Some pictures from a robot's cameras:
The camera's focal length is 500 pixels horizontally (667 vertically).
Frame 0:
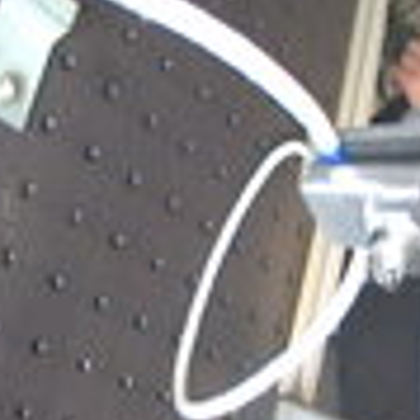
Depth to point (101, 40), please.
about 239 mm
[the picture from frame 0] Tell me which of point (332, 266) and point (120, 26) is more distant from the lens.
point (332, 266)
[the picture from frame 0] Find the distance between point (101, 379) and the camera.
about 245 mm
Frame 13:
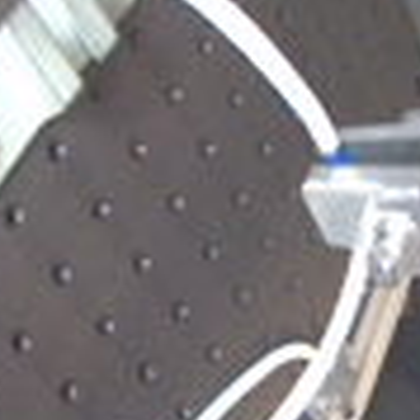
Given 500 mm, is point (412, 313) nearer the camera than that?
nope
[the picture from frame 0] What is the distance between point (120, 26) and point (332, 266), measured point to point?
about 206 mm
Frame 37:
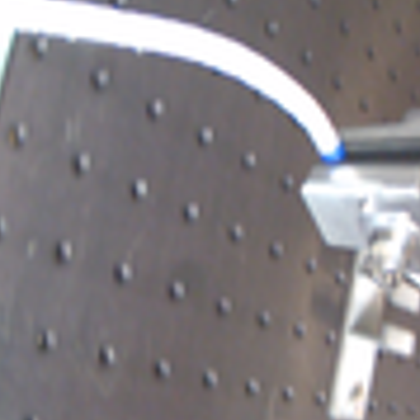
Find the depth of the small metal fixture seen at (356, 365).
about 266 mm
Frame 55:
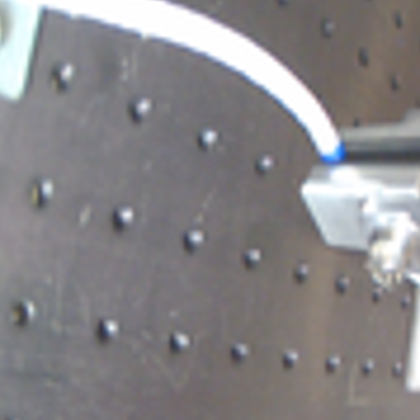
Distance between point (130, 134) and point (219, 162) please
about 33 mm
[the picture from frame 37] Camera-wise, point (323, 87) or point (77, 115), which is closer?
point (77, 115)
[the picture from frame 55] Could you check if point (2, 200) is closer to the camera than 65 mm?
nope
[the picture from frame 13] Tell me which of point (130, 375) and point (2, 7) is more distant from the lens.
point (130, 375)
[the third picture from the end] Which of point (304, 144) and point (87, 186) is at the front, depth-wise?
point (87, 186)
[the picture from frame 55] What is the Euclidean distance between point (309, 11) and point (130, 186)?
about 92 mm
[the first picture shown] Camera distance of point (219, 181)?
about 285 mm
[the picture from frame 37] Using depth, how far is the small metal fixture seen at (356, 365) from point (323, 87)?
about 116 mm
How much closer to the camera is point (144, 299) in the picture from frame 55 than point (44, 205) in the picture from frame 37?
22 mm
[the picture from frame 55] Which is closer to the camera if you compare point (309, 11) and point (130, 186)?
point (130, 186)
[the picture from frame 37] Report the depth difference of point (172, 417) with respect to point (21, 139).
about 36 mm
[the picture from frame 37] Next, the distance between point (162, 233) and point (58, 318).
about 48 mm
